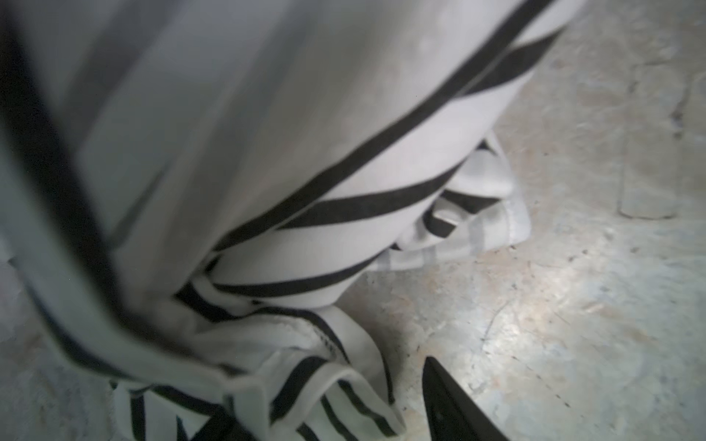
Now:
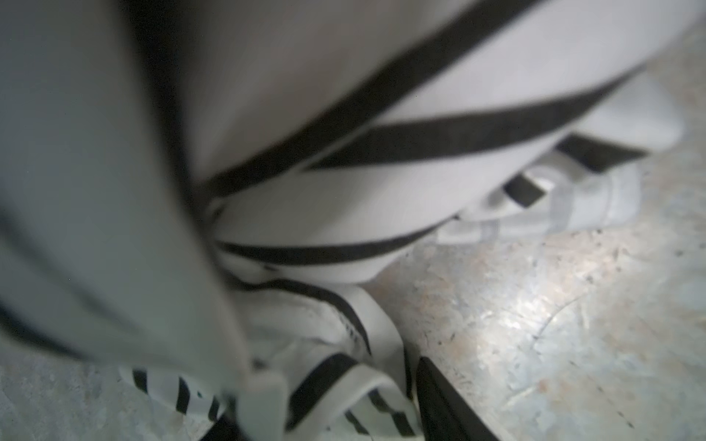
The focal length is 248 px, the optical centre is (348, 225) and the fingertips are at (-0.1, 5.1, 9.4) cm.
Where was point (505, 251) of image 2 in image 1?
[448, 271]
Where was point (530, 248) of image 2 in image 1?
[466, 266]
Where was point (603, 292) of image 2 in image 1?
[525, 295]
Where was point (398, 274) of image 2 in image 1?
[367, 299]
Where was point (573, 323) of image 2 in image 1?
[508, 323]
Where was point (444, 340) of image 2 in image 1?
[412, 352]
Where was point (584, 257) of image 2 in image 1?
[506, 269]
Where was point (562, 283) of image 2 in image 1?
[494, 291]
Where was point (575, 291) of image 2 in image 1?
[505, 297]
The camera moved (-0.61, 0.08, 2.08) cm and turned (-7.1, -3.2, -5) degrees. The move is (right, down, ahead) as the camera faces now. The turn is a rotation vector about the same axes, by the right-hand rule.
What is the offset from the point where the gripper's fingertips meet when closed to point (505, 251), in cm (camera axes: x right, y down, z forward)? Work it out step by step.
Match in image 1: (448, 271)
Lens distortion: small
Without the rotation = (448, 271) rotated by (7.1, 3.2, 5) degrees = (459, 250)
Shift in x = 459 - 505 = -46 px
Pixels from centre = 459 - 348 = 111 px
Depth = (focal length × move right - pixels from centre × move ahead) / shift = (248 × (-0.61) - 111 × 2.08) / (-46) = (-151.28 - 230.88) / (-46) = -382.16 / (-46) = 8.3 cm
Right of the camera = (x - centre x) × depth / focal length = (505 - 348) × 8.3 / 248 = 5.3 cm
Down from the camera = (y - centre y) × depth / focal length = (251 - 225) × 8.3 / 248 = 0.9 cm
Offset = (right, down, depth) - fingertips = (5.3, 0.9, 8.3) - (-0.1, 5.1, 9.4) = (5.4, -4.2, -1.1) cm
Is that point where the fingertips would close? no
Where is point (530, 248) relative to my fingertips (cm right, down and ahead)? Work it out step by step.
Match in image 1: (466, 266)
Lens distortion: small
Without the rotation = (466, 266) rotated by (7.1, 3.2, 5) degrees = (479, 246)
Shift in x = 479 - 530 = -51 px
Pixels from centre = 479 - 348 = 131 px
Depth = (focal length × move right - pixels from centre × move ahead) / shift = (248 × (-0.61) - 131 × 2.08) / (-51) = (-151.28 - 272.48) / (-51) = -423.76 / (-51) = 8.3 cm
Right of the camera = (x - centre x) × depth / focal length = (530 - 348) × 8.3 / 248 = 6.1 cm
Down from the camera = (y - centre y) × depth / focal length = (248 - 225) × 8.3 / 248 = 0.8 cm
Offset = (right, down, depth) - fingertips = (6.1, 0.8, 8.3) - (-0.1, 5.1, 9.4) = (6.2, -4.3, -1.1) cm
Is that point where the fingertips would close? no
